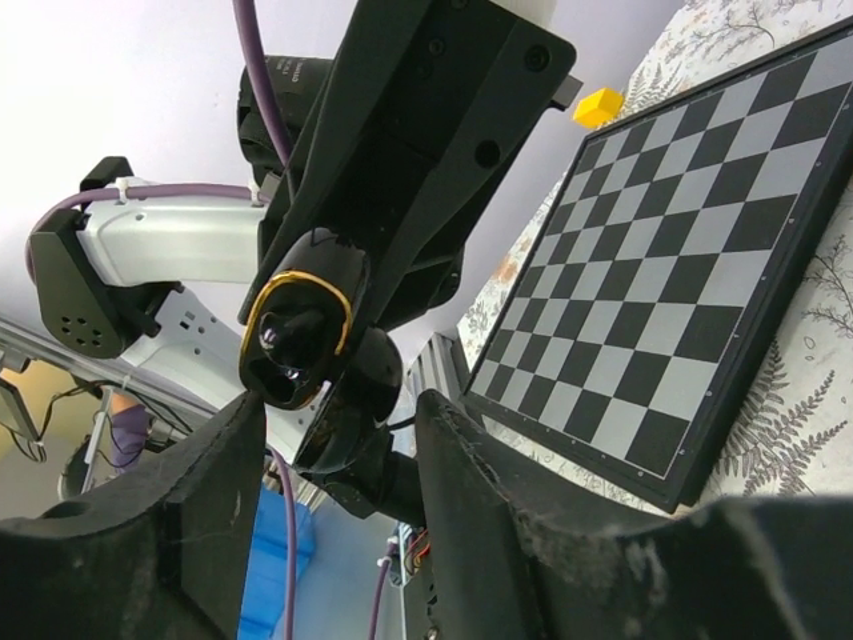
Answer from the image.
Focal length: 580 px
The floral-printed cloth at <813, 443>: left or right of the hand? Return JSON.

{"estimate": "right"}

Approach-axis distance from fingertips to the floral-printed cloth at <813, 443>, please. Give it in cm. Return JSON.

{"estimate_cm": 5.1}

